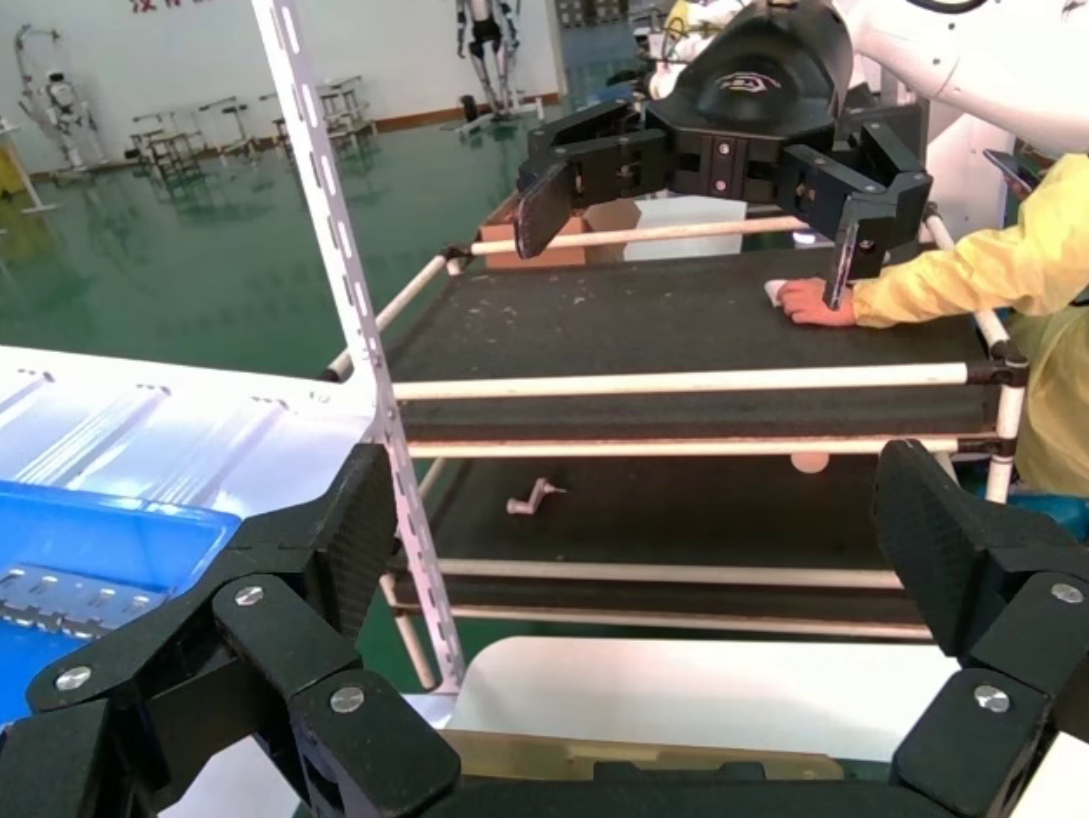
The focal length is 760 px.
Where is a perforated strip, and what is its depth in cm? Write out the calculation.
Location: (65, 597)
Endpoints: (62, 635), (74, 573)
Size in pixels = √((74 − 62)² + (635 − 573)²) = 63 px
True size ≈ 4.0 cm
Depth = focal length × true size ÷ size in pixels = 760 × 4.0 ÷ 63 = 48.3 cm
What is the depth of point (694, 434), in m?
1.162
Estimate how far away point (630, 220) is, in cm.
201.8
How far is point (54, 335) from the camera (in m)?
3.992
